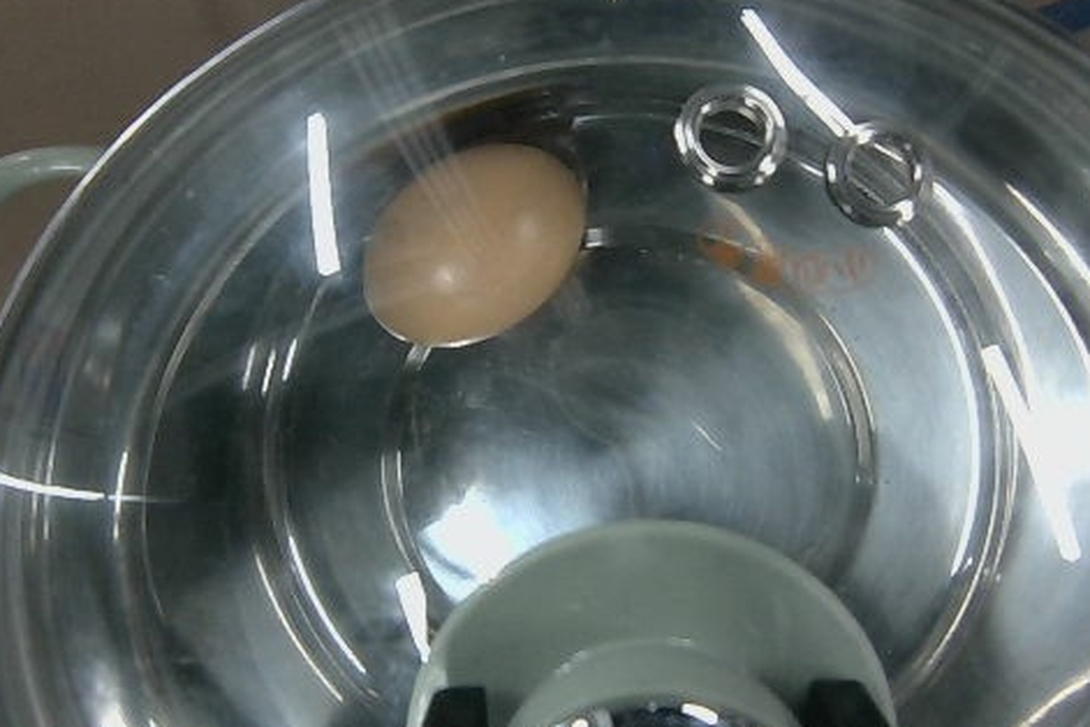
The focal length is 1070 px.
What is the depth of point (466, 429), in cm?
29.3
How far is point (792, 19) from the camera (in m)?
0.192
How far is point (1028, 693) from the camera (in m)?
0.245
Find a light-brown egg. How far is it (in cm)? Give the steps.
Location: (475, 244)
Edge pixels: (381, 324), (564, 167)
Size in pixels = √((564 − 381)² + (324 − 167)²) = 241 px
True size ≈ 6.0 cm
Distance = focal length × true size / size in pixels = 1070 × 6.0 / 241 = 26.6 cm
